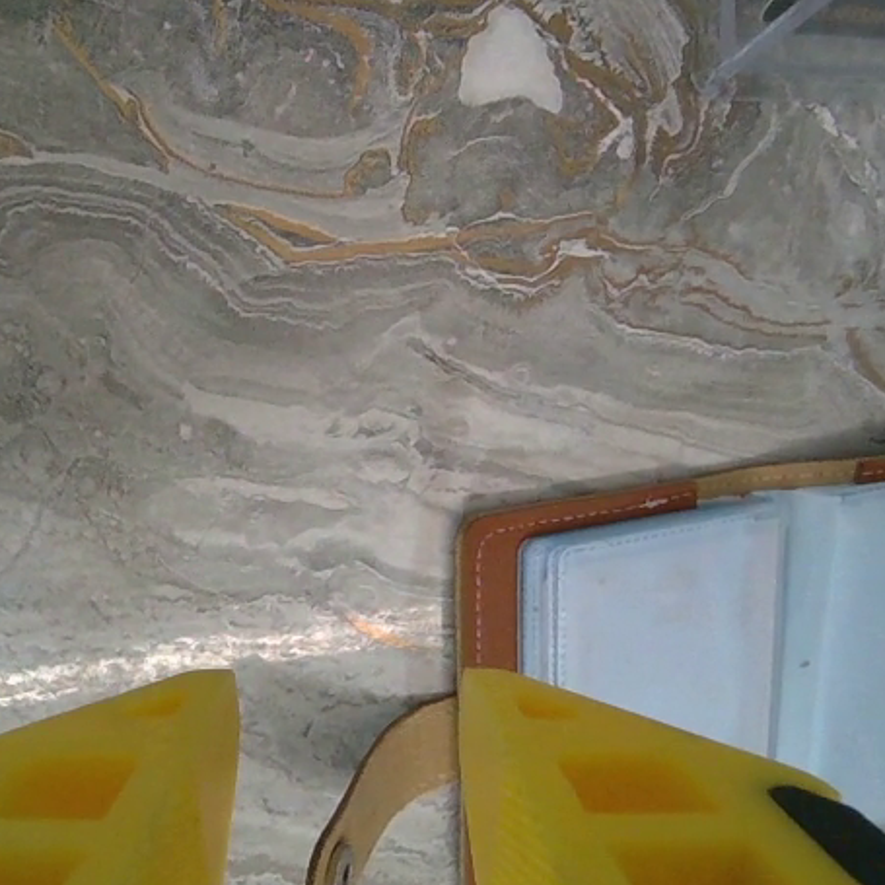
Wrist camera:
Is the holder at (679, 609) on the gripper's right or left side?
Right

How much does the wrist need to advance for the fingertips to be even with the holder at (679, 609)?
~2.5 inches

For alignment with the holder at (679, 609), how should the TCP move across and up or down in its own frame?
Right 2.8 inches, then down 1.4 inches

